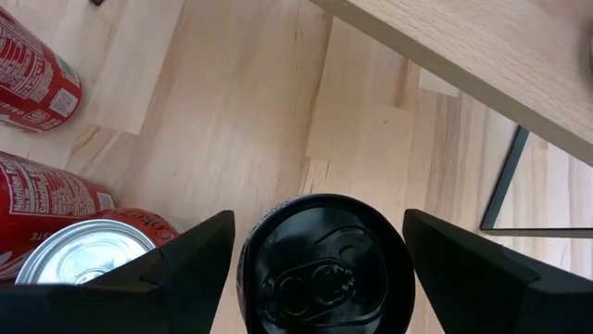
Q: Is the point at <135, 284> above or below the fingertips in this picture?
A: below
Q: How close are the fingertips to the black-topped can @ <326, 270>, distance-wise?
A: 2.0 cm
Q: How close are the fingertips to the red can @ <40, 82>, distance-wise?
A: 21.5 cm
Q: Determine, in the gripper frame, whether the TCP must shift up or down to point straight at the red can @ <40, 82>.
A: up
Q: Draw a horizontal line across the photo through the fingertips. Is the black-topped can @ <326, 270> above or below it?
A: below
